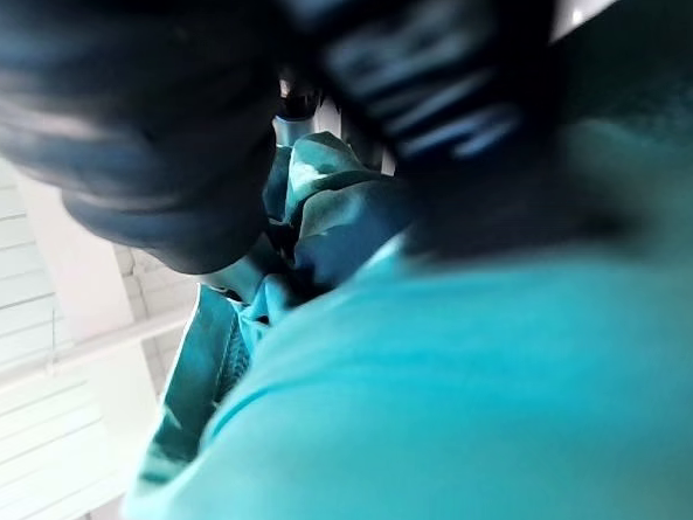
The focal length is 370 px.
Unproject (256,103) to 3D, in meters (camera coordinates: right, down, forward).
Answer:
(-0.018, -0.031, 0.072)

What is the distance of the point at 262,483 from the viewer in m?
0.061

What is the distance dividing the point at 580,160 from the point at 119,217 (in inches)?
3.82

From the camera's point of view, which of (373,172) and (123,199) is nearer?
(123,199)

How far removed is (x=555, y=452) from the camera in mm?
97

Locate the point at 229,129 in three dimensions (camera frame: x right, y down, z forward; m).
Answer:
(-0.024, -0.027, 0.076)

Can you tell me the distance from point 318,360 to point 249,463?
0.026m

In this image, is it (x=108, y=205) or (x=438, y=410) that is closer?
(x=108, y=205)

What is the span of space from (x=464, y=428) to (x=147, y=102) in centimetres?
11.4

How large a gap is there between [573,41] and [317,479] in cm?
12.8

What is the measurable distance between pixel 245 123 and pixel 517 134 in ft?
0.252

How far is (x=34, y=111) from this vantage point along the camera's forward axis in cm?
5.4

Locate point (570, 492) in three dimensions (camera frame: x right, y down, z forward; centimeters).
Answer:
(5.3, 5.5, 8.8)

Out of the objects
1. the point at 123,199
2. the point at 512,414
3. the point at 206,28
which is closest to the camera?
the point at 206,28

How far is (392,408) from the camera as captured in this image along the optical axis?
0.098 metres

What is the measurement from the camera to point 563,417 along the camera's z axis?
0.102 meters

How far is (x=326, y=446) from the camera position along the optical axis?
0.202 ft

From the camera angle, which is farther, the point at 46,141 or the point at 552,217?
the point at 552,217

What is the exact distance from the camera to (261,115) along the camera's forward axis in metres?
0.074

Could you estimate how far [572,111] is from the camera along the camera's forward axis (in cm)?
10.4

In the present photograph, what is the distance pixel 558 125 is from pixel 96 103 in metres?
0.108

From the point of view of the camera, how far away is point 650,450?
8.7 cm

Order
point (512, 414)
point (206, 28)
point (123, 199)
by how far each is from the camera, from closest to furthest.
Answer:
point (206, 28)
point (123, 199)
point (512, 414)
